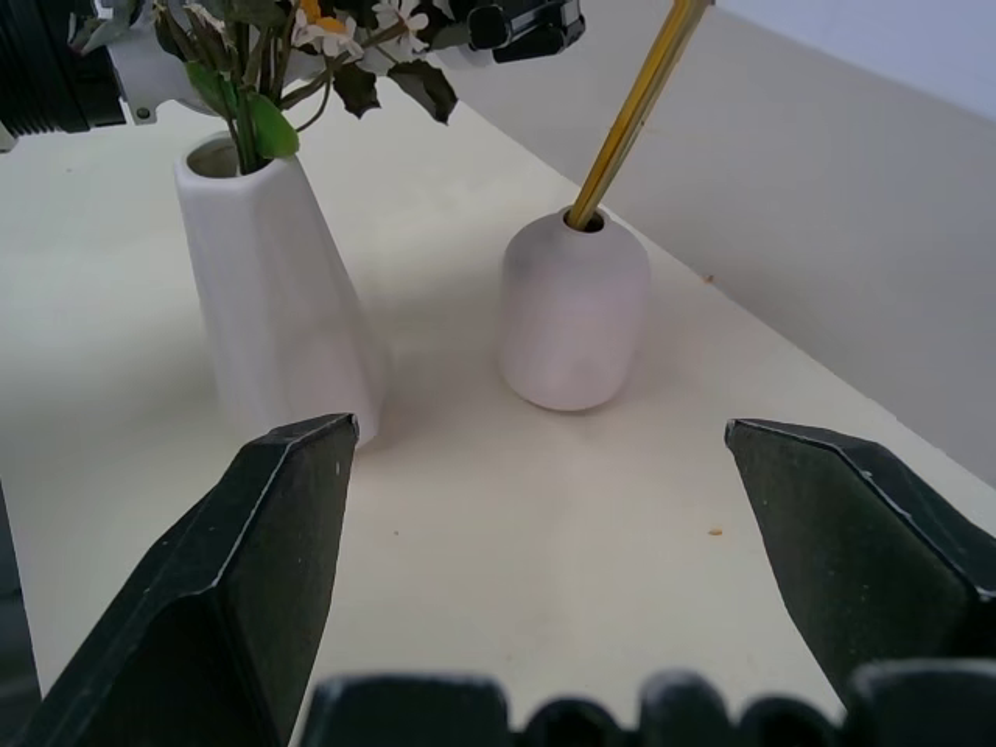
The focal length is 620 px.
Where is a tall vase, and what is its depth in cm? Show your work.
Location: (296, 350)
Endpoints: (201, 308), (348, 277)
Size in the image = √((348 − 201)² + (308 − 277)²) = 150 px
Real size ≈ 5.8 cm
Depth = focal length × real size / size in the image = 620 × 5.8 / 150 = 24.0 cm
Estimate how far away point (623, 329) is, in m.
0.293
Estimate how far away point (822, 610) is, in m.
0.077
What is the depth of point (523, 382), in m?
0.316
